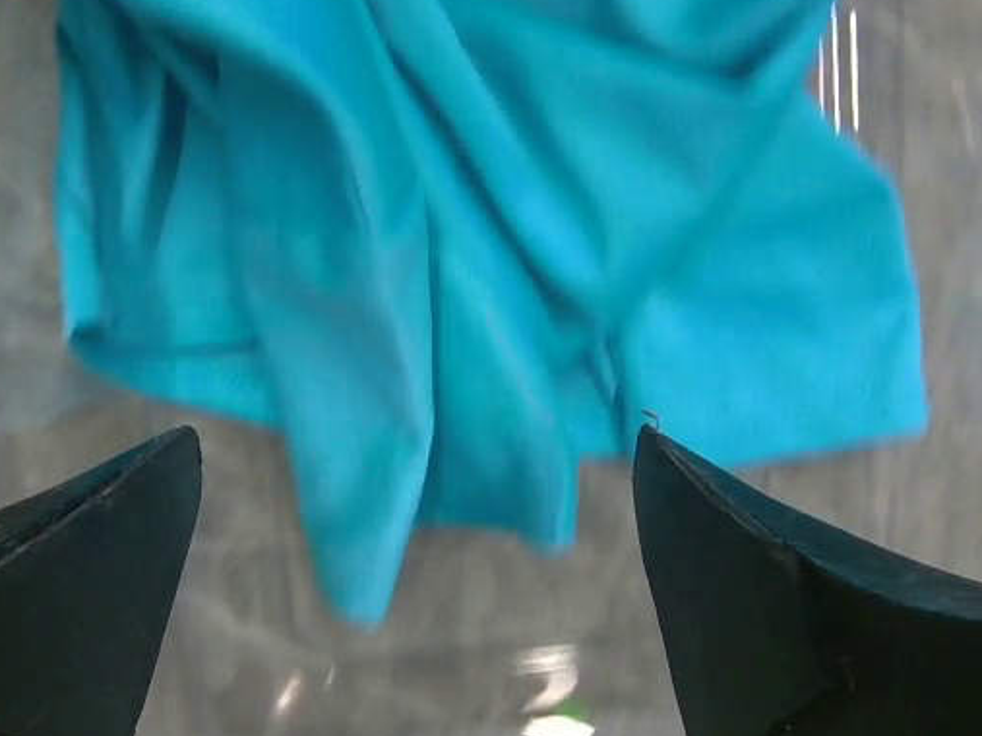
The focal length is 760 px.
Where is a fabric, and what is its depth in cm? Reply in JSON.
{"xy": [448, 183], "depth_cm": 18.7}
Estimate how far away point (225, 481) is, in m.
0.258
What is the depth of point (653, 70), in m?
0.172
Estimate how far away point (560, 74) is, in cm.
17.9
